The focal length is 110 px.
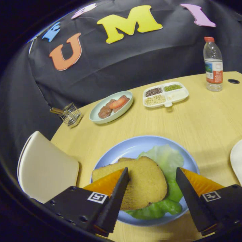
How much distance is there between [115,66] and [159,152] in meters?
0.616

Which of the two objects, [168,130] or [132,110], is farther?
[132,110]

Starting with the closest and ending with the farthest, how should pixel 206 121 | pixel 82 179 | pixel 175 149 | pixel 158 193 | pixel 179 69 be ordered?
1. pixel 158 193
2. pixel 175 149
3. pixel 206 121
4. pixel 82 179
5. pixel 179 69

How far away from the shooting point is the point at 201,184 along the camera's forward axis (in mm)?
65

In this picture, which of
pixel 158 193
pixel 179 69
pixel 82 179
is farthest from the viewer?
pixel 179 69

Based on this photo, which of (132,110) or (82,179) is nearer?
(82,179)

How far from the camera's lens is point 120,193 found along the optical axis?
0.091 m

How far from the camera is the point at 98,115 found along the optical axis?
16.96 inches

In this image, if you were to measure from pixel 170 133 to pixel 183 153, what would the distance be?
0.244 ft

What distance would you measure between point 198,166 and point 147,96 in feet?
1.065

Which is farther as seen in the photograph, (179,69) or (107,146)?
(179,69)

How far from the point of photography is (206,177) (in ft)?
0.340

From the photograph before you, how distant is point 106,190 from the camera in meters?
0.086

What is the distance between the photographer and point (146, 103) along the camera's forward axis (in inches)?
13.26

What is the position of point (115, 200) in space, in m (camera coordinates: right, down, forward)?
(-0.013, 0.083, 0.073)

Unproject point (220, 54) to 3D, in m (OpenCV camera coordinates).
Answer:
(0.256, -0.238, 0.148)

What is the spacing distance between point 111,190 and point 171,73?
0.676 metres

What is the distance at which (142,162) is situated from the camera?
14.5 centimetres

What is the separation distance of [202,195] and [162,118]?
240 mm

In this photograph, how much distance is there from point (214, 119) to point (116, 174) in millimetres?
238

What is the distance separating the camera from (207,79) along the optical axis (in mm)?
243

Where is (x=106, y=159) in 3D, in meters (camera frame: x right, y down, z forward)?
(-0.036, 0.091, 0.215)

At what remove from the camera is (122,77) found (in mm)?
622
